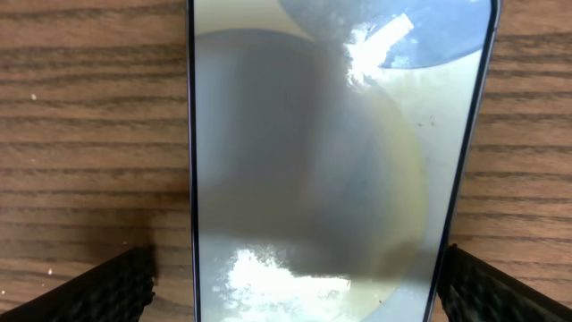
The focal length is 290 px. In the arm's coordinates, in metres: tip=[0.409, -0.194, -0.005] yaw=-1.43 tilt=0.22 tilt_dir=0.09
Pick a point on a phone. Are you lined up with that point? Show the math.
Phone: at (336, 83)
Where the gripper would land: (283, 264)
Offset right in the picture ≈ 0.012 m
Offset up in the picture ≈ 0.058 m
Picture right, in the arm's axes = (cos(yaw), sin(yaw)) = (cos(-1.43), sin(-1.43)) = (0.140, -0.990)
Picture up, in the arm's axes = (-sin(yaw), cos(yaw)) = (0.990, 0.140)
Move = offset right × picture right + offset up × picture up = 0.012 × (0.140, -0.990) + 0.058 × (0.990, 0.140) = (0.059, -0.004) m
Target = tip + move = (0.409, -0.194) + (0.059, -0.004) = (0.468, -0.198) m
Distance to move = √(0.059² + (-0.004)²) = 0.059 m
Lined up (within 0.02 m)? 0.059 ≥ 0.02, so no
